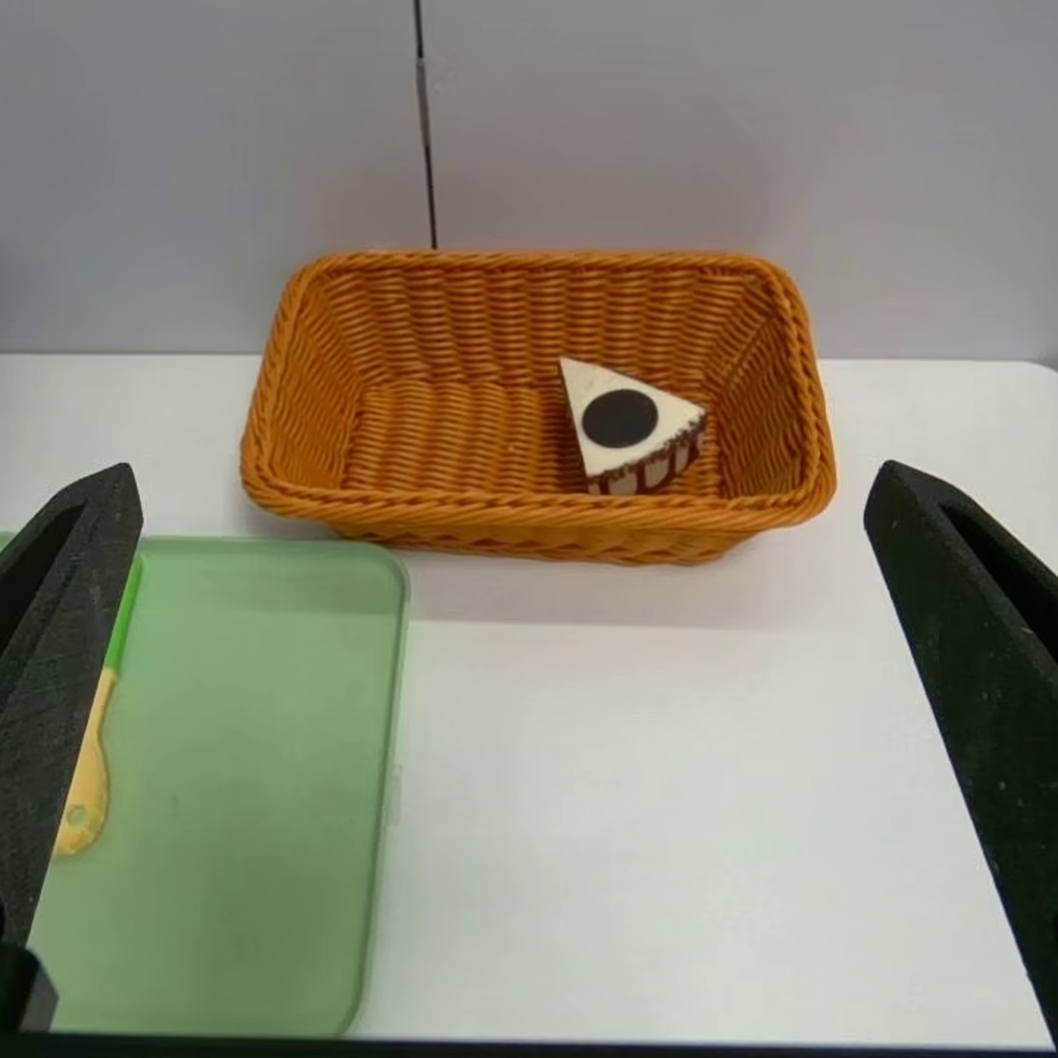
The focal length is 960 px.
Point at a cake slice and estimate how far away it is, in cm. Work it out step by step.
Location: (635, 423)
Opposite edges: (574, 424), (695, 456)
Apparent size = sqrt((695 - 574)**2 + (456 - 424)**2) = 125 px
Actual size ~ 6.8 cm
Depth = focal length * actual size / apparent size = 960 * 6.8 / 125 = 52.2 cm
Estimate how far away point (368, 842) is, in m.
0.455
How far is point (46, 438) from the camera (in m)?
0.637
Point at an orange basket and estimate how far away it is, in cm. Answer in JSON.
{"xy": [406, 445], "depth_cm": 59.4}
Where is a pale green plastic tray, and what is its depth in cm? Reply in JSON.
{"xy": [204, 920], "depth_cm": 43.9}
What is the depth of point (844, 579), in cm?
52.5
